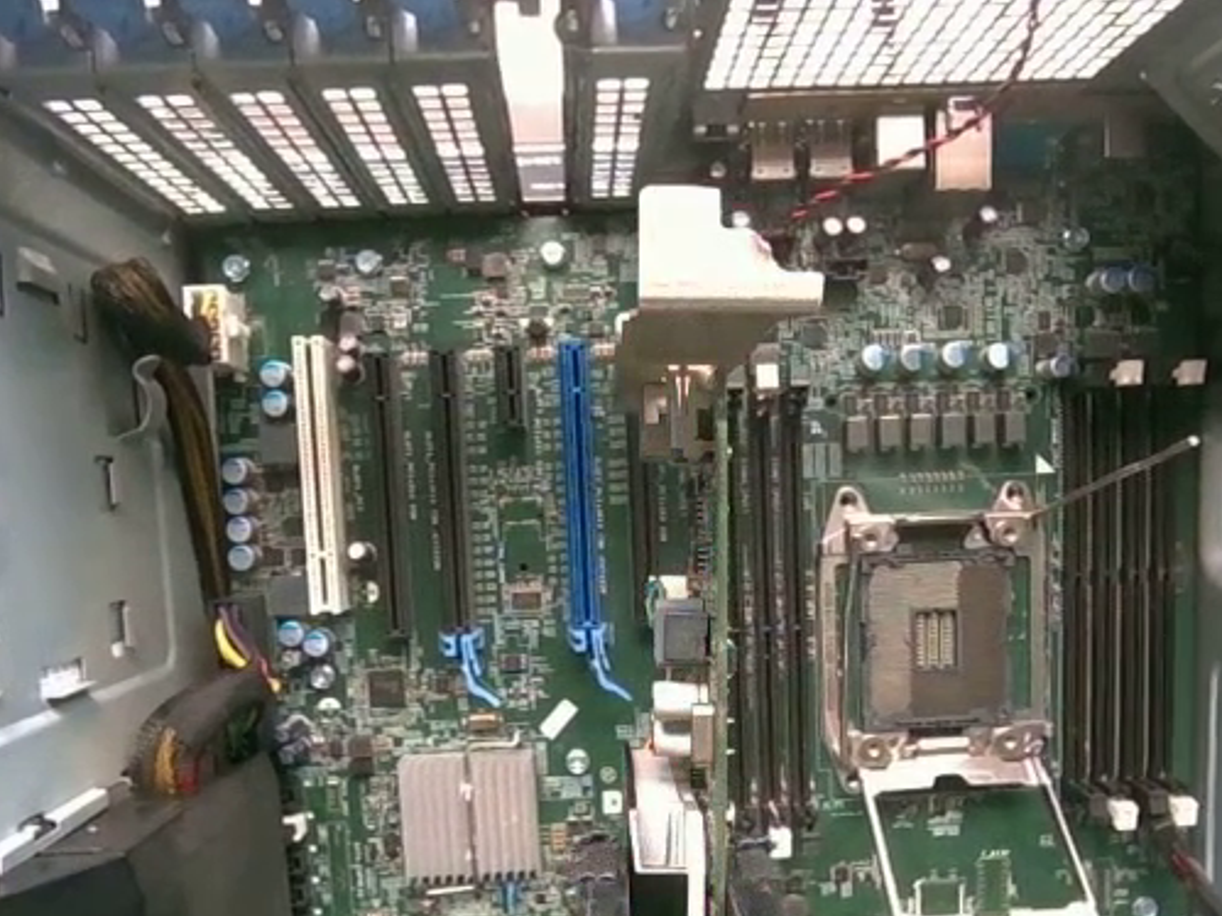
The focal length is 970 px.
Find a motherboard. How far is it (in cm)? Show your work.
Position in the image: (508, 579)
Endpoints: (231, 560), (1186, 560)
Span in pixels = 1186 − 231 = 955 px
Actual span ≈ 31.5 cm
Distance = focal length × actual span ÷ span in pixels = 970 × 31.5 ÷ 955 = 32.0 cm
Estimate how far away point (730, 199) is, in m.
0.303
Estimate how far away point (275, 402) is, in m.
0.302
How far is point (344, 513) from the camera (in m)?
0.309
